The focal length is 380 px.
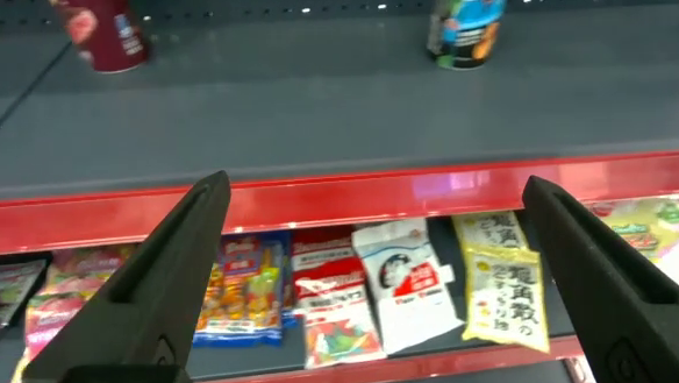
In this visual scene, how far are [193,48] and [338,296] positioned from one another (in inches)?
16.31

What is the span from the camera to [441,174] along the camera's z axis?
0.296m

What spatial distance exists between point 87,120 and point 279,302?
398 mm

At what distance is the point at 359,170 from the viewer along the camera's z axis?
298mm

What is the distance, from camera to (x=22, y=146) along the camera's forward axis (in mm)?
327

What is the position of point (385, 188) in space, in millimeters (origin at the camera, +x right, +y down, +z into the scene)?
(36, -2, 297)

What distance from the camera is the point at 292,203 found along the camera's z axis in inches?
11.64

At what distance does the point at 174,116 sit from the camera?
353 mm

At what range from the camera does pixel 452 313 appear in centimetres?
62.4

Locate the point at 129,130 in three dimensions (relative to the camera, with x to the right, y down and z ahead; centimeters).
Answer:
(-18.2, -5.2, 33.8)

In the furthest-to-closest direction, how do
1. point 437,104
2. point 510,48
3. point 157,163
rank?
point 510,48, point 437,104, point 157,163

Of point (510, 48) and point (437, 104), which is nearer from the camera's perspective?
point (437, 104)

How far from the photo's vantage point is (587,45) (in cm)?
44.3

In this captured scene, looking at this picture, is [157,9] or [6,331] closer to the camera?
[157,9]

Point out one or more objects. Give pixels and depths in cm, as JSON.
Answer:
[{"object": "shelf", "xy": [328, 106], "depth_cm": 35.8}]

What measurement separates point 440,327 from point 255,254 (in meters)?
0.345

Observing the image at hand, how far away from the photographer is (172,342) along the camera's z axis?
0.281 ft

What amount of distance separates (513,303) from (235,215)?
52.7 cm
